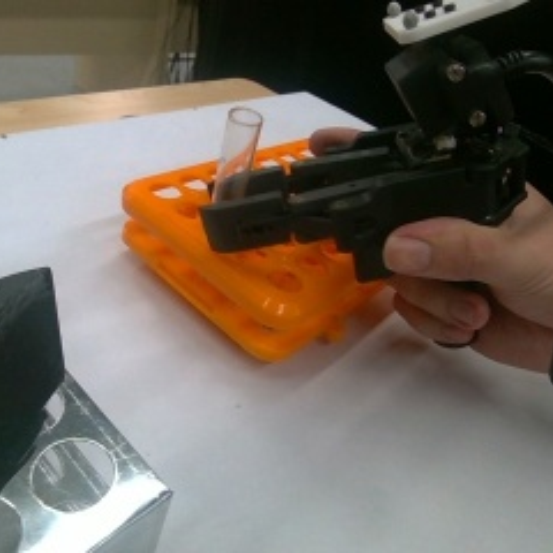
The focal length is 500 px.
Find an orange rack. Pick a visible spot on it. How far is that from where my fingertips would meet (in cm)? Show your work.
Where the fingertips would meet: pixel (297, 285), depth: about 11.2 cm
Orange rack: pixel (279, 293), depth: about 22.9 cm
Ahead = object depth - fingertip depth = 22.9 - 11.2 = 11.7 cm
Right of the fingertips: about 0.2 cm
Down from the fingertips: about 0.6 cm
Total distance = sqrt(ahead^2 + right^2 + down^2) = sqrt(11.7^2 + 0.2^2 + 0.6^2) = 11.7 cm
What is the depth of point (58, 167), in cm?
36.2
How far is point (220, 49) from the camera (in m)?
1.435
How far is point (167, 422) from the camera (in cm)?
21.9
